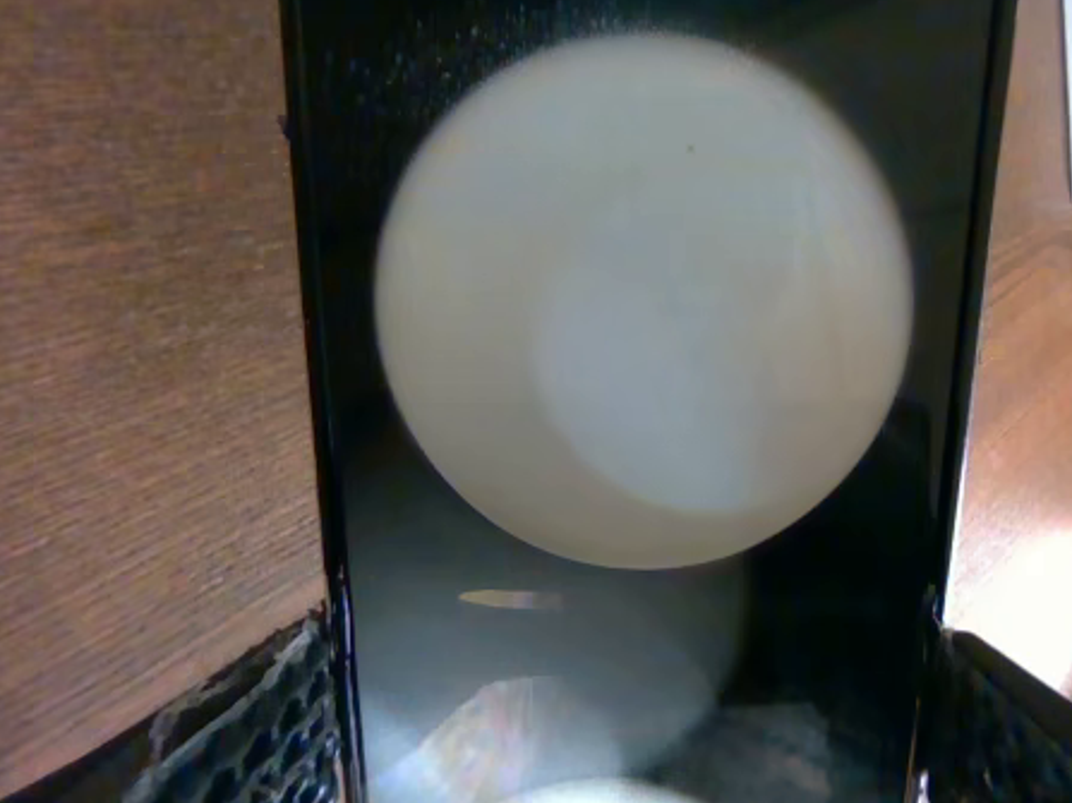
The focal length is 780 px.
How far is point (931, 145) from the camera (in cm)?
8.2
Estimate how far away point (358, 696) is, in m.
0.091
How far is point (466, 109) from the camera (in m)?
0.078
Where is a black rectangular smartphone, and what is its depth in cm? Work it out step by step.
Pixel: (691, 679)
Edge pixels: (312, 393), (970, 393)
Size in pixels = 970 - 312 = 658 px
Actual size: about 7.3 cm
Depth = focal length * actual size / size in pixels = 780 * 7.3 / 658 = 8.7 cm
